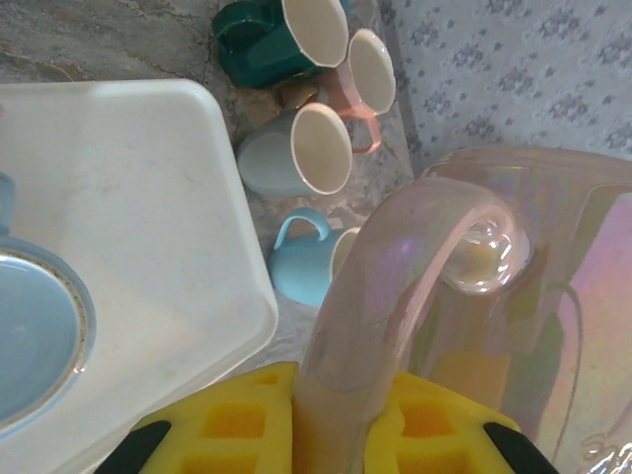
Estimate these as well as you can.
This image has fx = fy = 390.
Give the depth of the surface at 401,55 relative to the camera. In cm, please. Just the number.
69
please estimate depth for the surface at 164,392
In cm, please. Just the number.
33
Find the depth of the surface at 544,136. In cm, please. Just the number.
59
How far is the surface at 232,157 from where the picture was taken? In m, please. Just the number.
0.38
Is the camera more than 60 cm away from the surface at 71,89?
no
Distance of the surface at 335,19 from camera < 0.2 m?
no
